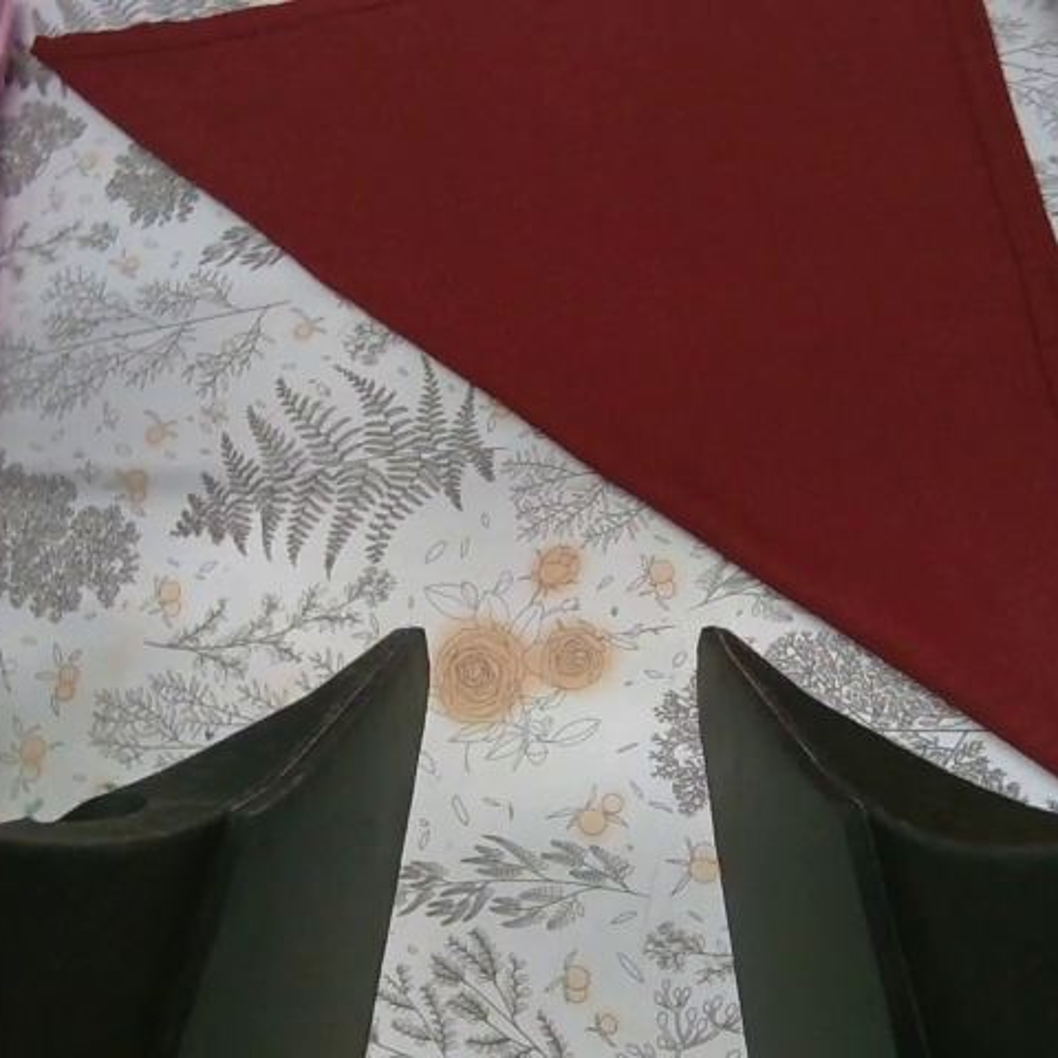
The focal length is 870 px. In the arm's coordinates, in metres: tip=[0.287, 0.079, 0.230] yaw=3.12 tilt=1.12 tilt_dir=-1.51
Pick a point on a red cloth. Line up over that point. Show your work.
Red cloth: pixel (730, 241)
Where the gripper would land: (648, 710)
Gap right in the picture ~ 0.040 m
Gap up in the picture ~ 0.209 m
Picture right, in the arm's axes = (cos(yaw), sin(yaw)) = (cos(3.12), sin(3.12)) = (-1.000, 0.022)
Picture up, in the arm's axes = (-sin(yaw), cos(yaw)) = (-0.022, -1.000)
Move = gap right * picture right + gap up * picture up = 0.040 * (-1.000, 0.022) + 0.209 * (-0.022, -1.000) = (-0.045, -0.208) m
Target = tip + move = (0.287, 0.079) + (-0.045, -0.208) = (0.242, -0.129) m
Length of the move = sqrt((-0.045)**2 + (-0.208)**2) = 0.213 m
Lined up before moving (within 0.02 m)? 0.213 >= 0.02, so no
